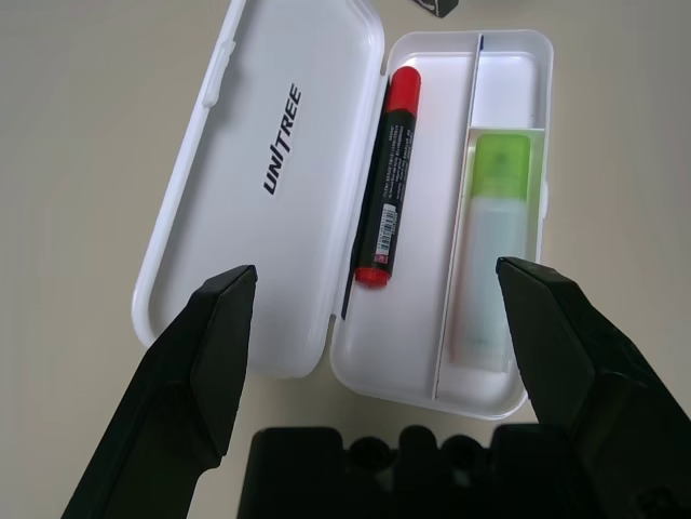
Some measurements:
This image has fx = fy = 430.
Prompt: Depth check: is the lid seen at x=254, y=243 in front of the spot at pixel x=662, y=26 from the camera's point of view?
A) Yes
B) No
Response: A) Yes

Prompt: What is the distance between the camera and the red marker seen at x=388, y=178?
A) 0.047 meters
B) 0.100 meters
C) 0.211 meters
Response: C) 0.211 meters

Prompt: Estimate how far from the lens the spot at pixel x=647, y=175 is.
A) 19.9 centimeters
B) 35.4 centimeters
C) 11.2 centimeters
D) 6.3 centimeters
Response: A) 19.9 centimeters

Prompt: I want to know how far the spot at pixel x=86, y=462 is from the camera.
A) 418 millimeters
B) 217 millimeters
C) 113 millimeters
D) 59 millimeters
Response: B) 217 millimeters

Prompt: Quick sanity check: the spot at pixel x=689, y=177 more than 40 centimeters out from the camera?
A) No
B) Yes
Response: A) No

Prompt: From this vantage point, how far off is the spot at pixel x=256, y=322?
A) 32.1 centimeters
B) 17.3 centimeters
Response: B) 17.3 centimeters

